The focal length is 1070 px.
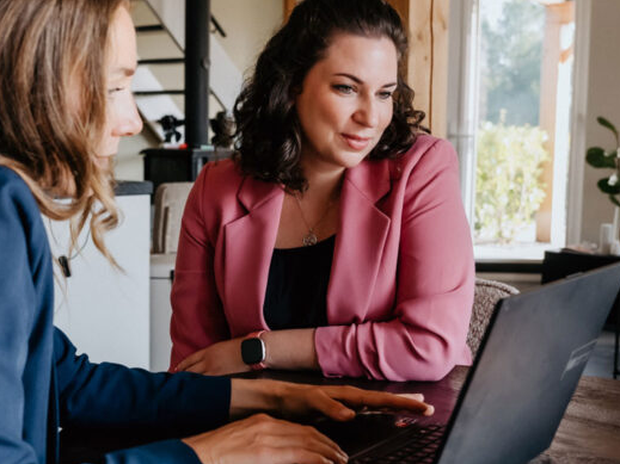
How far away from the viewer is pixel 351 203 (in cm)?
187

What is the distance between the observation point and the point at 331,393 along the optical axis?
1.39 meters

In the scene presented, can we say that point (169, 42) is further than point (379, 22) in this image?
Yes

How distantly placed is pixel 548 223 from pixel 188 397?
8522 millimetres

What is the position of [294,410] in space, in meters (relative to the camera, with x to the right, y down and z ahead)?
(-0.02, 0.23, 1.36)

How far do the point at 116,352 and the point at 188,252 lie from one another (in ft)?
6.13

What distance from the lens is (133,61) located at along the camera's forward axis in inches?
42.6

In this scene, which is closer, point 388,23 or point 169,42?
point 388,23

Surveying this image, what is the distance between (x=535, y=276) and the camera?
7700 millimetres

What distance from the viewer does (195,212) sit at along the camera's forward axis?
1.96 metres

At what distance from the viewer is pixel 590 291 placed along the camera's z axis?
1.06m

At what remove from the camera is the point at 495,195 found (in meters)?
9.09

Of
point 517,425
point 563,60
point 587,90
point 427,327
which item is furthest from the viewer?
point 563,60

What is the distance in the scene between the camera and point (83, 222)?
109cm

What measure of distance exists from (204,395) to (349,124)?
0.69 metres

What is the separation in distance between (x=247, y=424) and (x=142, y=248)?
2.66 meters

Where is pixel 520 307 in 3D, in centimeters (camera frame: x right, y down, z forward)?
(18, 6, 92)

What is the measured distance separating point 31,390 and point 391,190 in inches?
39.7

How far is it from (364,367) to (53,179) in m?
0.80

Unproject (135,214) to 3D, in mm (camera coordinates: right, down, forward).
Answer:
(-603, -62, 3684)

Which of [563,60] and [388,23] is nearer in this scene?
[388,23]

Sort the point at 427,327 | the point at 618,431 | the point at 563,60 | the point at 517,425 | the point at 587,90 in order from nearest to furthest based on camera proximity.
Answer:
the point at 517,425 → the point at 618,431 → the point at 427,327 → the point at 587,90 → the point at 563,60

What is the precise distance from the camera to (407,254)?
1839 mm
